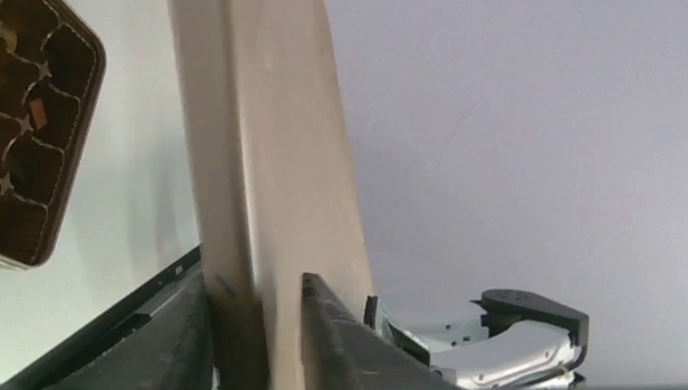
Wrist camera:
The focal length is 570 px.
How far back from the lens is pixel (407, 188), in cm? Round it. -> 87cm.
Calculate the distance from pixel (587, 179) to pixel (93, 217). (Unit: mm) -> 635mm.
